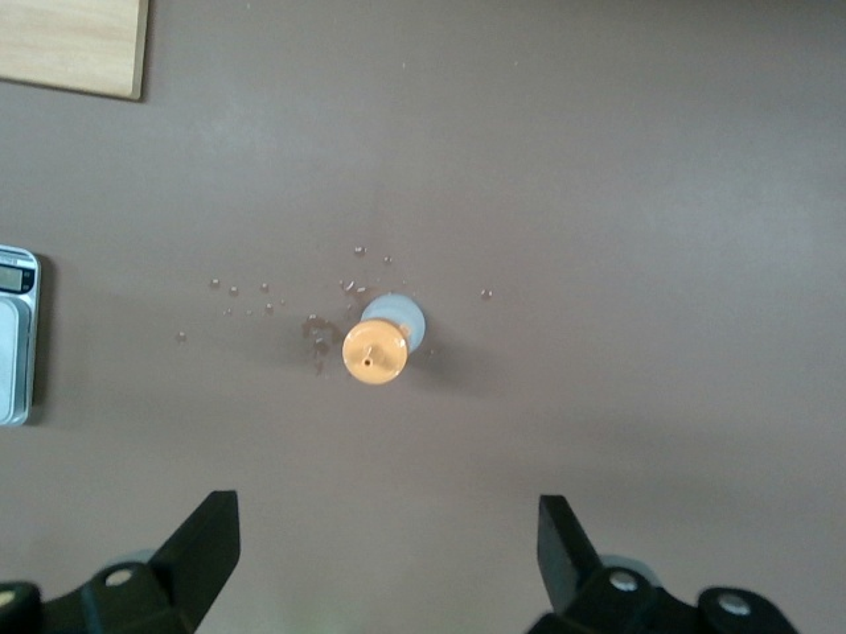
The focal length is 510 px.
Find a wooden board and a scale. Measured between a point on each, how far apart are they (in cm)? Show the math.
Wooden board: at (74, 45), depth ≈ 52.8 cm
Scale: at (19, 264), depth ≈ 55.8 cm
Gap in the image plane ≈ 24.0 cm
Depth gap = 55.8 - 52.8 = 3.0 cm
Straight-line distance = √(gap in the image plane² + depth gap²) = √(24.0² + 3.0²) = 24.2 cm
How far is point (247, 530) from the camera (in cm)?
61.3
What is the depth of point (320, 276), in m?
0.569
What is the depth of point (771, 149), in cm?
53.7
